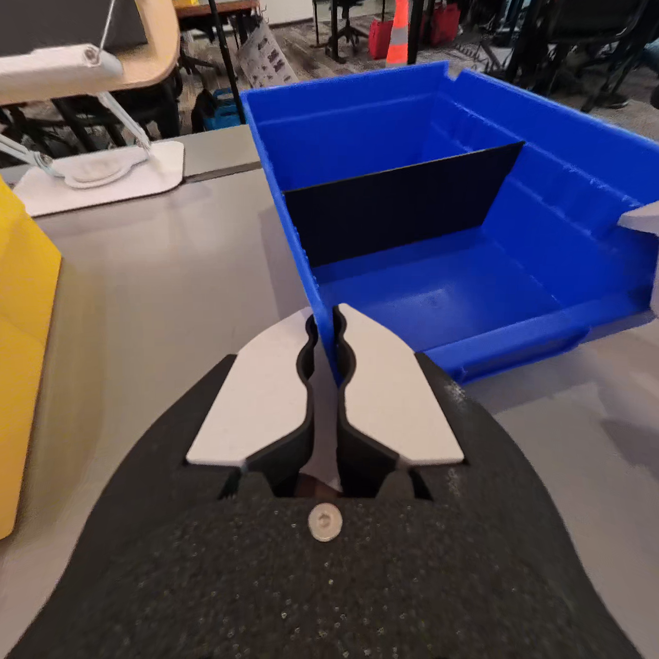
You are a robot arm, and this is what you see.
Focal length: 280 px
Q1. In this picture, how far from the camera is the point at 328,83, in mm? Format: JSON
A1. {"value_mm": 259}

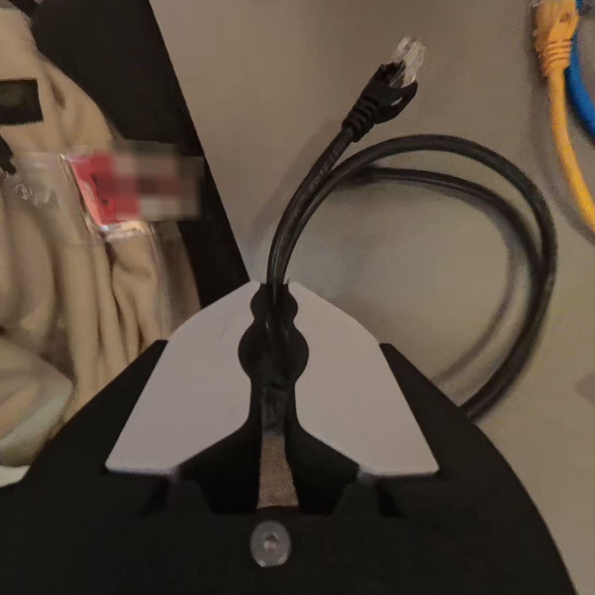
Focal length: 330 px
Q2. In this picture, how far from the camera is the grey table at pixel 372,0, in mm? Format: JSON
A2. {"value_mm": 195}

